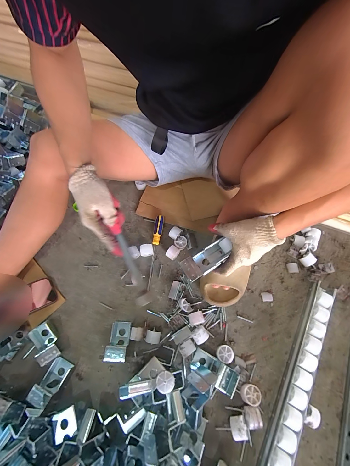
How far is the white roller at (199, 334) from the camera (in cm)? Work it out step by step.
Opposite edges: (194, 328), (205, 341)
Actual span across the view ≈ 3.9 cm
Apparent span = √((205 − 194)² + (341 − 328)²) = 17 px
Focal length ≈ 200 px
Depth = focal length × actual span ÷ apparent span = 200 × 3.9 ÷ 17 = 45.9 cm
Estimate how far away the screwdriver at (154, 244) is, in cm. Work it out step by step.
Opposite edges: (161, 215), (147, 289)
Actual span across the view ≈ 20.6 cm
Apparent span = √((161 − 147)² + (289 − 215)²) = 75 px
Depth = focal length × actual span ÷ apparent span = 200 × 20.6 ÷ 75 = 54.9 cm
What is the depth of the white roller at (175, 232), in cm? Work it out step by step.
Opposite edges: (179, 227), (171, 238)
Actual span across the view ≈ 3.7 cm
Apparent span = √((179 − 171)² + (238 − 227)²) = 14 px
Depth = focal length × actual span ÷ apparent span = 200 × 3.7 ÷ 14 = 52.9 cm
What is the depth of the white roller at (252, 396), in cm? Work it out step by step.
Opposite edges: (250, 383), (250, 406)
Actual span across the view ≈ 4.8 cm
Apparent span = 406 − 383 = 23 px
Depth = focal length × actual span ÷ apparent span = 200 × 4.8 ÷ 23 = 41.7 cm
